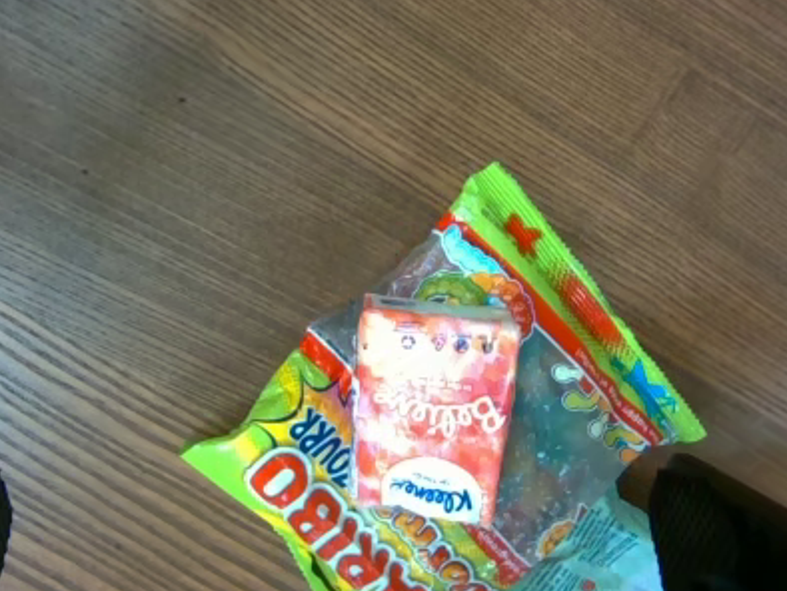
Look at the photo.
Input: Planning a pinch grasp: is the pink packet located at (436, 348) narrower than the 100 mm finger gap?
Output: yes
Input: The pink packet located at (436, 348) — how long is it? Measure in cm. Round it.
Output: 7 cm
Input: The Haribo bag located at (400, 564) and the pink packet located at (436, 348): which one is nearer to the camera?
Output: the pink packet
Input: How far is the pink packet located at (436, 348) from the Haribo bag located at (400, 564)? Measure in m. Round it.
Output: 0.10 m
